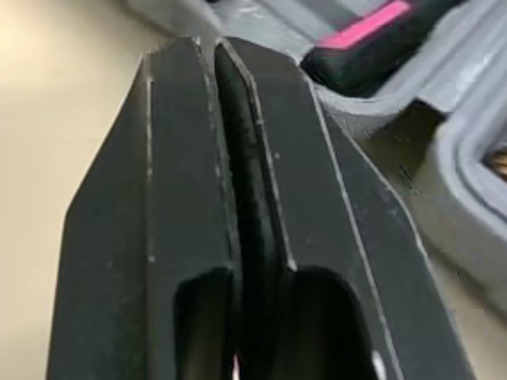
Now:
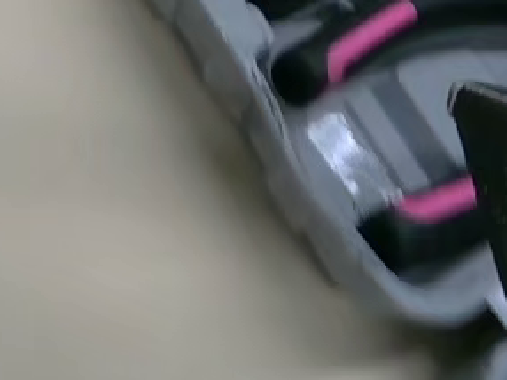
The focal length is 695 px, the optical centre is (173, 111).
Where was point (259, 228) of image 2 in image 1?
hidden
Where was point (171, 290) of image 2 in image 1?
hidden
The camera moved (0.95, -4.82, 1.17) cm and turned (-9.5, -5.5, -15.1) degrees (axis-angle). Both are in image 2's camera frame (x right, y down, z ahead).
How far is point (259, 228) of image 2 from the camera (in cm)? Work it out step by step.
Same point in image 1: hidden, so can't triangulate
Depth: about 15.0 cm
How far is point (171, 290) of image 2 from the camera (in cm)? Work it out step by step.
Same point in image 1: hidden, so can't triangulate
Depth: about 13.8 cm
